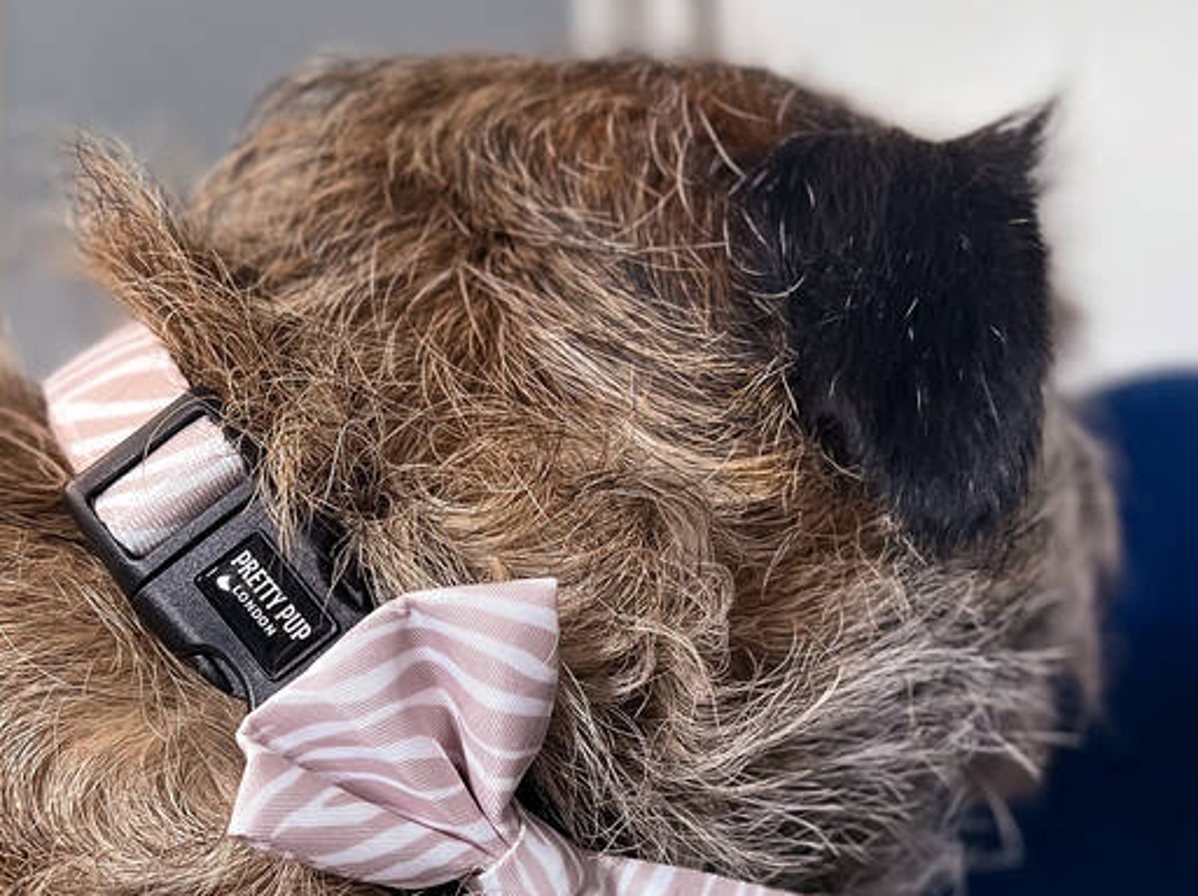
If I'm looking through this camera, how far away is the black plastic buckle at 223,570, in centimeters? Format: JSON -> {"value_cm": 59}
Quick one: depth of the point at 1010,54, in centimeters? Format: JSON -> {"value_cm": 128}
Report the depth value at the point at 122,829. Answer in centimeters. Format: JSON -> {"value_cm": 60}
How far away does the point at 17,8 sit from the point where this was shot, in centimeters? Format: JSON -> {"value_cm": 147}
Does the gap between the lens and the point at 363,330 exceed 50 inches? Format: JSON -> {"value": false}
